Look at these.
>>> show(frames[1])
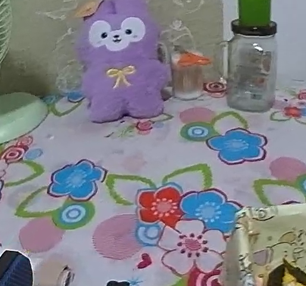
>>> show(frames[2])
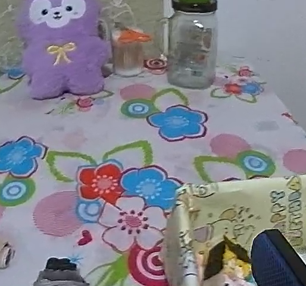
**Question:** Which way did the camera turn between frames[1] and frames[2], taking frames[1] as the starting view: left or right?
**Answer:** right

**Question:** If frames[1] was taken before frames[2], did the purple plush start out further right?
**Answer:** yes

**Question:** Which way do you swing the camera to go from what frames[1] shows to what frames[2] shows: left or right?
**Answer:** right

